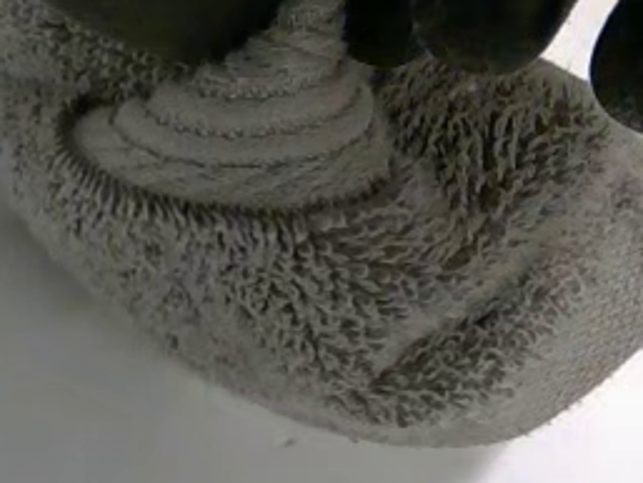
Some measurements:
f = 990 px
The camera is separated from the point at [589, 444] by 239 mm.
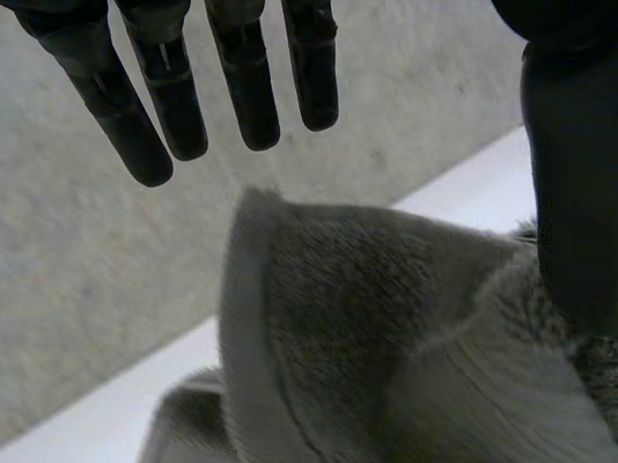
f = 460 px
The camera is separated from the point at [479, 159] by 700 mm.
